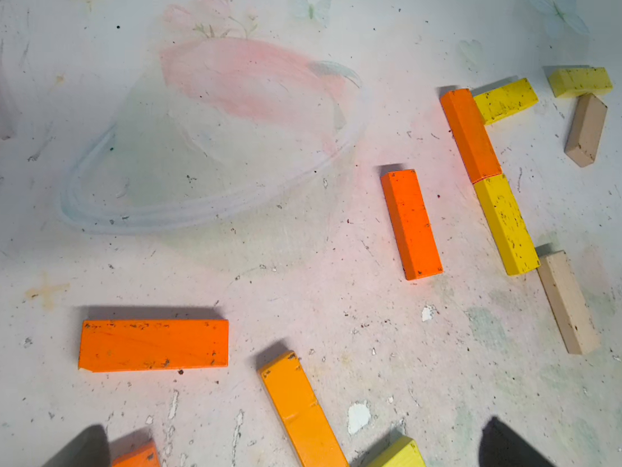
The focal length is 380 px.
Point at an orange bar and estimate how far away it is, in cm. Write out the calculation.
Pixel: (285, 379)
Opposite edges: (287, 434), (325, 416)
Size in the image = √((325 − 287)² + (434 − 416)²) = 42 px
Actual size ≈ 2.7 cm
Distance = focal length × actual size ÷ size in the image = 380 × 2.7 ÷ 42 = 24.4 cm
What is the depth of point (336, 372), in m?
0.284
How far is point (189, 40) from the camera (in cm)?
31.3
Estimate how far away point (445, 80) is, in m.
0.397
